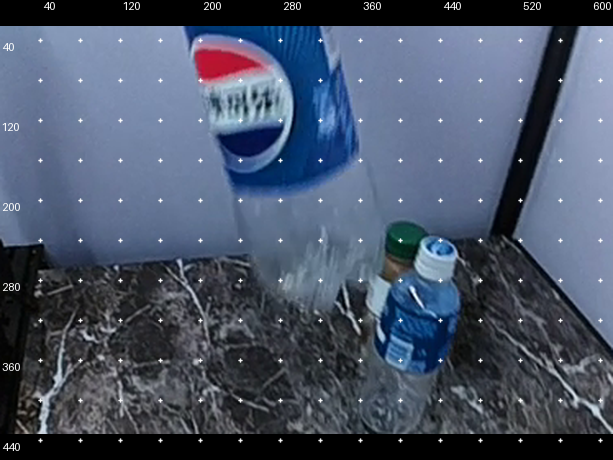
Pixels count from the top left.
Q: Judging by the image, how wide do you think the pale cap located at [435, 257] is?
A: Around 0.031 m across.
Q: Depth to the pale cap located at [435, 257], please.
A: About 0.437 m.
